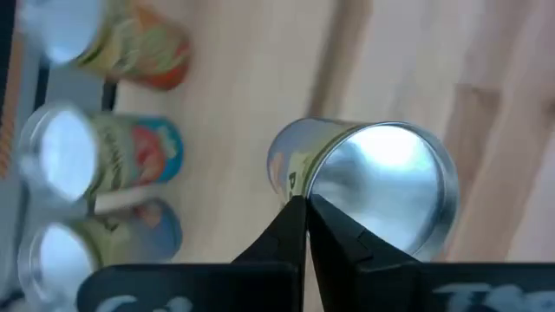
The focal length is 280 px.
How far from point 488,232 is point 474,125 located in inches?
3.89

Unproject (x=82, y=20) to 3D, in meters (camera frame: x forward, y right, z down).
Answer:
(0.180, -0.128, -0.090)

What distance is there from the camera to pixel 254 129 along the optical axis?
261 mm

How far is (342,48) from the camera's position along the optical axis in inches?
11.07

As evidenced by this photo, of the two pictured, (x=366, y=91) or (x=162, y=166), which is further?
(x=366, y=91)

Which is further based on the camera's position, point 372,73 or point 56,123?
point 372,73

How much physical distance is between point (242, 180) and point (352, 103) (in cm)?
13.3

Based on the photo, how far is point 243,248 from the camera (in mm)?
266

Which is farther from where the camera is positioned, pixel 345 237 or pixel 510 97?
pixel 510 97

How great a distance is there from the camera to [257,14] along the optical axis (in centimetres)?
25.7

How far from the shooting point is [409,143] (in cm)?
12.5

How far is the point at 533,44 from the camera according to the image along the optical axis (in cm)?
24.1

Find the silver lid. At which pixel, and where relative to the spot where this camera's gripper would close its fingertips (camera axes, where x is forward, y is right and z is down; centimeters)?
[387,187], offset (2.3, 4.0, -0.5)

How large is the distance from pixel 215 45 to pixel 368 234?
24.9 cm

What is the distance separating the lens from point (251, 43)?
259 millimetres

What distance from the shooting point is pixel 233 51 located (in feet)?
0.865

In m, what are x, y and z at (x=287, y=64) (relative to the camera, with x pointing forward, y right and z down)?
(0.251, 0.006, -0.084)

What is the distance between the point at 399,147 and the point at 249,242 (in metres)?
0.182
